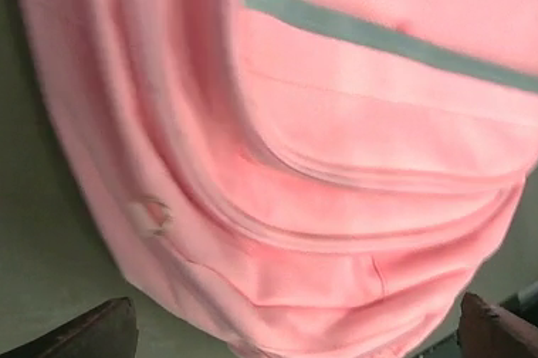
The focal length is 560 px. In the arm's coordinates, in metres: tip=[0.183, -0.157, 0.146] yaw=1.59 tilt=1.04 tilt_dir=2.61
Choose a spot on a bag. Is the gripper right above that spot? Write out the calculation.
Bag: at (304, 90)
Spot straight below the gripper: (181, 289)
Error right in the image ≈ 0.033 m
Error up in the image ≈ 0.068 m
Image right, in the arm's axes = (cos(yaw), sin(yaw)) = (cos(1.59), sin(1.59)) = (-0.019, 1.000)
Image up, in the arm's axes = (-sin(yaw), cos(yaw)) = (-1.000, -0.019)
Move = error right × image right + error up × image up = 0.033 × (-0.019, 1.000) + 0.068 × (-1.000, -0.019) = (-0.069, 0.032) m
Goal = tip + move = (0.183, -0.157) + (-0.069, 0.032) = (0.114, -0.125) m
Length of the move = √((-0.069)² + 0.032²) = 0.076 m
Lined up (within 0.02 m)? 0.076 ≥ 0.02, so no
